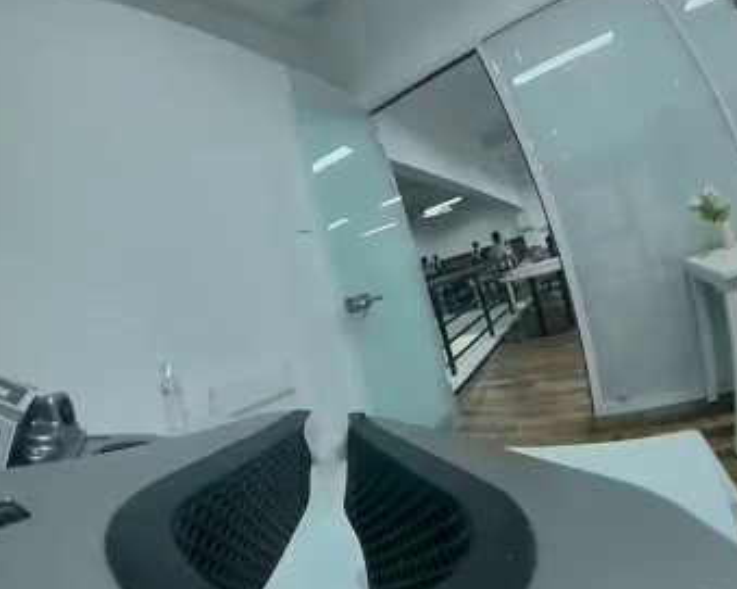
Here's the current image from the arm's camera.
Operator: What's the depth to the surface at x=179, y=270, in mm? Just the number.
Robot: 982
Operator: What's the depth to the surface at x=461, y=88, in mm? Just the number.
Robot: 2085
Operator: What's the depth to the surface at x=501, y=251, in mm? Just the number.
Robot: 3666
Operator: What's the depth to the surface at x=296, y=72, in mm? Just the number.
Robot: 1619
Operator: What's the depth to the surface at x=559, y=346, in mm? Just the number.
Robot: 2912
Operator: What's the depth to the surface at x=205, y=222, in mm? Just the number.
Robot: 1081
